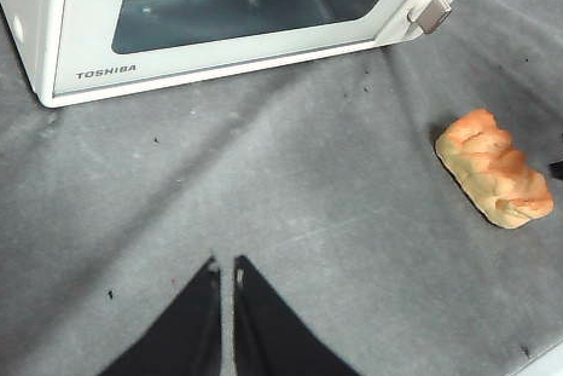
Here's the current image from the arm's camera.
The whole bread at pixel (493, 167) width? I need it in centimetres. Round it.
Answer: 6 centimetres
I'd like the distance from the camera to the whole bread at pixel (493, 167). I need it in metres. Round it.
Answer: 0.46 metres
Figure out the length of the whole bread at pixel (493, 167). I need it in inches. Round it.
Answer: 4 inches
